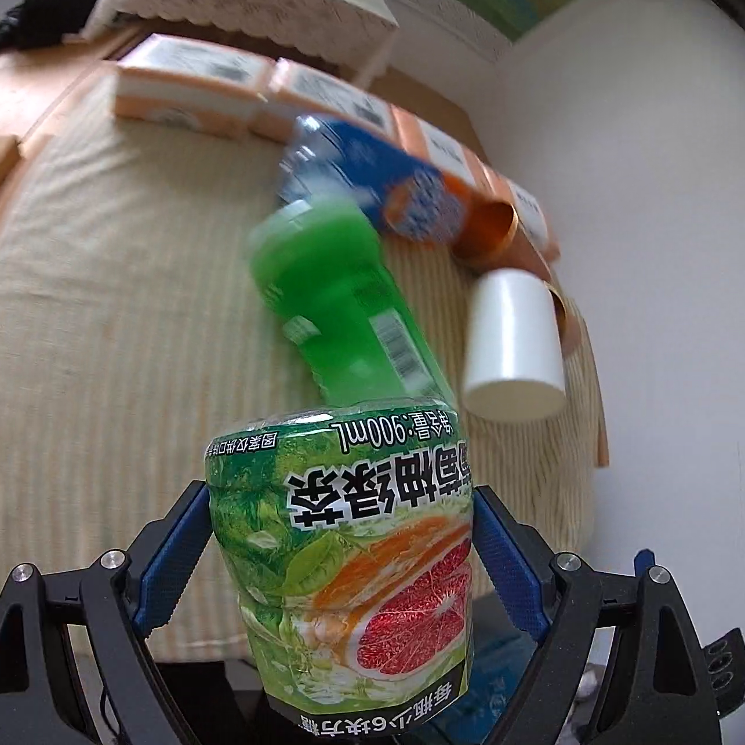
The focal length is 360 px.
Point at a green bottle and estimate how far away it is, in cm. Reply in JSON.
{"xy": [318, 269], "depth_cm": 14.6}
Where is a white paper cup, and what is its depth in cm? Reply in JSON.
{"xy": [515, 371], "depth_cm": 19.3}
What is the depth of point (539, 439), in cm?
29.2
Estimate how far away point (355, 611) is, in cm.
7.5
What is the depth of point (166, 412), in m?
0.15
